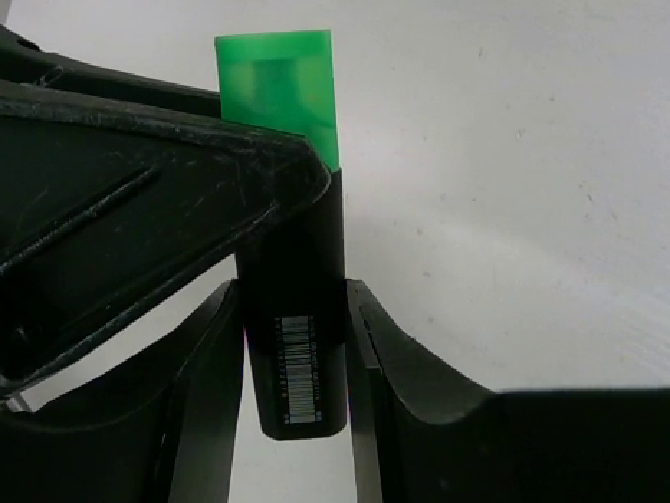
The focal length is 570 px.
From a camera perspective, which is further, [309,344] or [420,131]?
[420,131]

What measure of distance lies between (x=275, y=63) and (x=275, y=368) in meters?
0.072

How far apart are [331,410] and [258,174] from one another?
0.066 meters

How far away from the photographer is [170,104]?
135 millimetres

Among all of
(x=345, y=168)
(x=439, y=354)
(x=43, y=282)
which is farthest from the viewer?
(x=345, y=168)

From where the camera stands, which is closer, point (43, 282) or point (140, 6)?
point (43, 282)

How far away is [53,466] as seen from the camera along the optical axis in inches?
1.77

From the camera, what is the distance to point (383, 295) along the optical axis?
276 millimetres

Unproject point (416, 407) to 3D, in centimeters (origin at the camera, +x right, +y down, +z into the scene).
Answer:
(1.0, 1.9, 7.1)

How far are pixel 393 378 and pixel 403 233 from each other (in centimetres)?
18.9

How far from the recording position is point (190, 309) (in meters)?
0.350

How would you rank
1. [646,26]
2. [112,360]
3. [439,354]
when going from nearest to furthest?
[646,26], [439,354], [112,360]

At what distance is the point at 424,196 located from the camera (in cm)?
26.4

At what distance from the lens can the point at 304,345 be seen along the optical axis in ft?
0.456

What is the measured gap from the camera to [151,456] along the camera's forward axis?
6.1 centimetres

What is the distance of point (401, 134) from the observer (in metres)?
0.271

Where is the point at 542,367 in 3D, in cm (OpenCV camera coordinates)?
(8.4, 4.7, 23.5)

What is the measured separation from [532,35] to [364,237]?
118 millimetres

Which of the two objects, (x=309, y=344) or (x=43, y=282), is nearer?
(x=43, y=282)

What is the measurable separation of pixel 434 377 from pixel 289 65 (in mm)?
73

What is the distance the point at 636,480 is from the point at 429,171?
0.784 feet

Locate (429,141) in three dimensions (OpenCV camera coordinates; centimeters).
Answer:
(4.3, -5.1, 26.3)

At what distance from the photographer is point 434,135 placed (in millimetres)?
261
